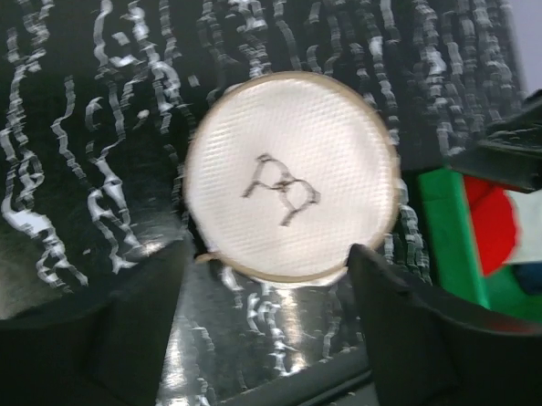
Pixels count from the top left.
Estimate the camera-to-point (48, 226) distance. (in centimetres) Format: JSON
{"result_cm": 26.1}

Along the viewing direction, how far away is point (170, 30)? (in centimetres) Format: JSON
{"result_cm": 32.6}

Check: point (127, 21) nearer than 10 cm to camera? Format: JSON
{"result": false}

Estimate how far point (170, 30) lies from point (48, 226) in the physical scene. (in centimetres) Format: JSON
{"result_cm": 20.1}

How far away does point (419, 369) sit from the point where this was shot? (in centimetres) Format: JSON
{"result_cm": 8.3}

